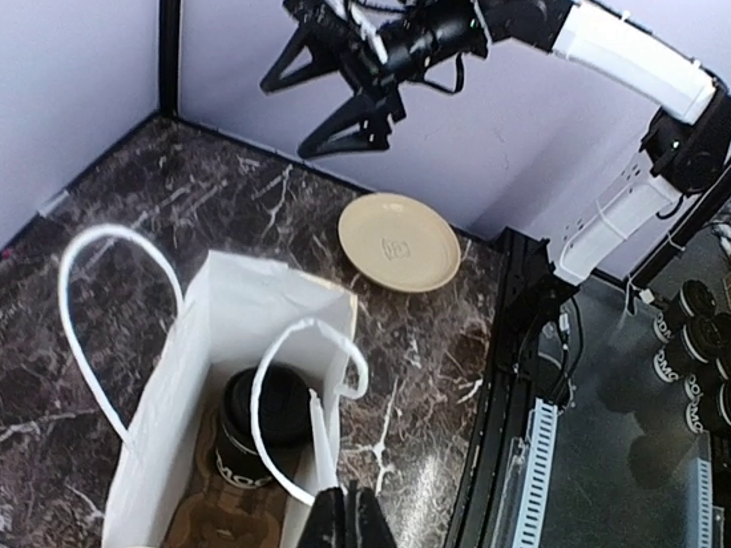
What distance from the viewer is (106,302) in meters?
0.534

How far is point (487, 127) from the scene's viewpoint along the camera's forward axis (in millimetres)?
710

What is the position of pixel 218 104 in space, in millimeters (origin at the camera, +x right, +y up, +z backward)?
(-289, 337, -832)

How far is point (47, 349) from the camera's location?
468 mm

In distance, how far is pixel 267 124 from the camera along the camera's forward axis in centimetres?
83.6

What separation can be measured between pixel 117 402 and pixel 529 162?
2.336 feet

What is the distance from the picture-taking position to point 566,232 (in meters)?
0.549

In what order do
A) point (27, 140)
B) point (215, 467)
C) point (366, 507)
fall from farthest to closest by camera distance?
point (27, 140) → point (215, 467) → point (366, 507)

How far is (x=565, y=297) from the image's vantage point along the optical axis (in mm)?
577

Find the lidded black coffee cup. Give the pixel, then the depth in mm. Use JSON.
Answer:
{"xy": [271, 420], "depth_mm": 355}

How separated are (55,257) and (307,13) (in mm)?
504

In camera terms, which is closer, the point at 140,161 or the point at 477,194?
the point at 140,161

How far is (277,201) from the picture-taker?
0.726 meters

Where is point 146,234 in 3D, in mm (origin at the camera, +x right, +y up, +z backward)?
(-321, 57, -616)

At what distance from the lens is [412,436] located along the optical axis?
21.17 inches

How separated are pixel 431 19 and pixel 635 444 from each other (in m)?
0.664

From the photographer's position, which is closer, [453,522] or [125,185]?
[453,522]

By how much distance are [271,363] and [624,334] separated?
0.658 metres
